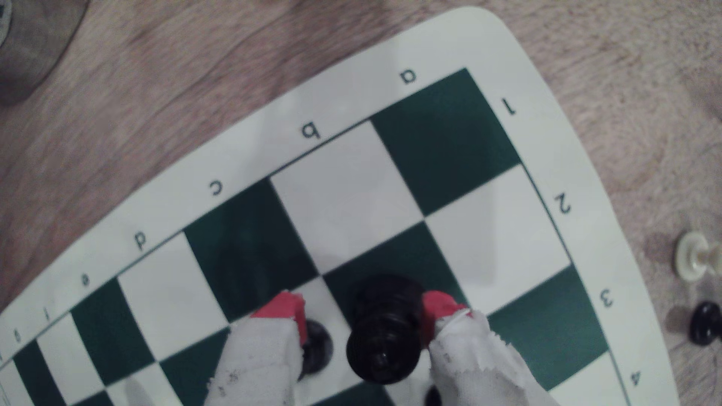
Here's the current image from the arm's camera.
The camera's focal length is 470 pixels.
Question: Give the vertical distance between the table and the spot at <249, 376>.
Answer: 0.059 m

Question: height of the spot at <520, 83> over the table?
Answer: 0.000 m

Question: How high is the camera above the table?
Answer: 0.148 m

